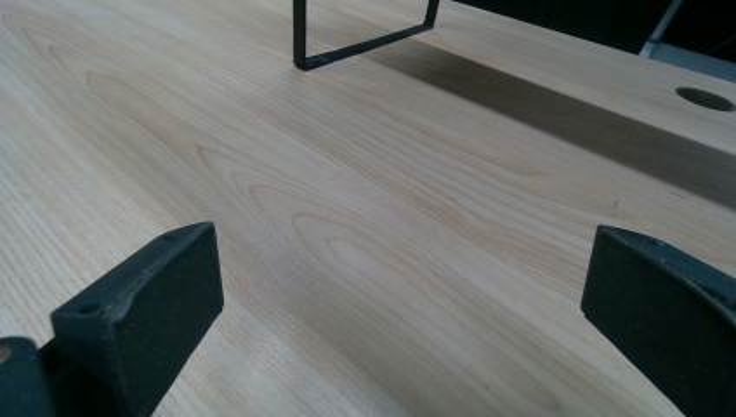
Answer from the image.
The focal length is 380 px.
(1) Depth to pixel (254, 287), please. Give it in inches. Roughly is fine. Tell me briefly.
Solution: Approximately 9 inches.
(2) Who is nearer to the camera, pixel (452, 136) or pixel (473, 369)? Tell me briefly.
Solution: Pretty sure it's pixel (473, 369).
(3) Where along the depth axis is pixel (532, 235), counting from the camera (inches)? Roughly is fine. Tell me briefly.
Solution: That's 11 inches.
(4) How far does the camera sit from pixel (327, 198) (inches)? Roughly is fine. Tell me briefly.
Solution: 12 inches from the camera.
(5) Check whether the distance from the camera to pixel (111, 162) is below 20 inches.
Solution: yep
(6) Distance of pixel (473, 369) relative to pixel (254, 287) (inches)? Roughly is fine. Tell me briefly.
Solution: It comes to 5 inches.
